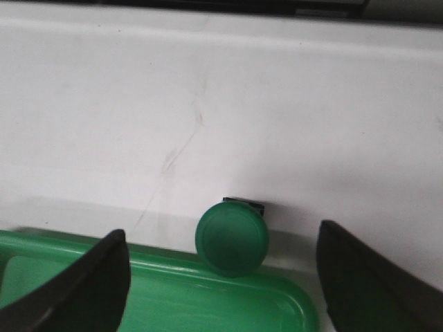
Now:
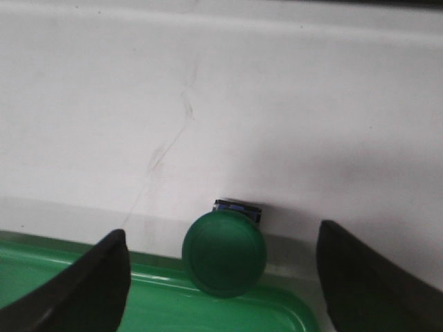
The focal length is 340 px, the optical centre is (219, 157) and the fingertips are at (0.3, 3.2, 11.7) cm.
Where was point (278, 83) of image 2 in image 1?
[280, 94]
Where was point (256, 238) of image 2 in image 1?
[260, 226]
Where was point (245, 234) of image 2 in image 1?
[250, 221]
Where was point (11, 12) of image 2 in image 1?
[39, 30]
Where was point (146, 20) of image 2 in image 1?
[161, 38]
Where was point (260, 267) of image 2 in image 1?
[263, 251]
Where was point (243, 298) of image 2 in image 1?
[248, 285]
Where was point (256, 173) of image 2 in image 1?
[260, 174]
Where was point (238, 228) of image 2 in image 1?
[244, 216]
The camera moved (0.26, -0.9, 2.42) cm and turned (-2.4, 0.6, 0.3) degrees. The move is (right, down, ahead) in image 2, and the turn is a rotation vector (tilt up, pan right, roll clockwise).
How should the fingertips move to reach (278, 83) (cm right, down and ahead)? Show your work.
Match in image 1: (280, 94)
Lens distortion: small
Without the rotation = (280, 94) rotated by (2.4, -0.6, -0.3) degrees = (276, 79)
Shift in y = 79 - 83 = -4 px, too small to triangulate
Depth by eye ≈ 23.8 cm
Right of the camera = (x - centre x) × depth / focal length = (278 - 219) × 23.8 / 340 = 4.1 cm
Down from the camera = (y - centre y) × depth / focal length = (83 - 157) × 23.8 / 340 = -5.2 cm
From the fingertips = (right, down, depth) - fingertips = (4.1, -5.2, 23.8) - (0.3, 3.2, 11.7) = (3.8, -8.4, 12.1) cm
Would closing now pinch that exact spot? no
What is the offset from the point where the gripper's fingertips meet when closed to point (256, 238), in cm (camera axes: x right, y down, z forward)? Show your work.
Match in image 1: (260, 226)
Lens distortion: small
Without the rotation = (260, 226) rotated by (2.4, -0.6, -0.3) degrees = (256, 211)
Shift in y = 211 - 238 = -27 px
Pixels from centre = 211 - 157 = 54 px
Depth = (focal length × move down - pixels from centre × move ahead) / shift = (340 × (-0.9) - 54 × 2.42) / (-27) = (-306 - 130.68) / (-27) = -436.68 / (-27) = 16.2 cm
Right of the camera = (x - centre x) × depth / focal length = (256 - 219) × 16.2 / 340 = 1.8 cm
Down from the camera = (y - centre y) × depth / focal length = (238 - 157) × 16.2 / 340 = 3.9 cm
From the fingertips = (right, down, depth) - fingertips = (1.8, 3.9, 16.2) - (0.3, 3.2, 11.7) = (1.5, 0.7, 4.5) cm
Would closing now pinch that exact spot? no
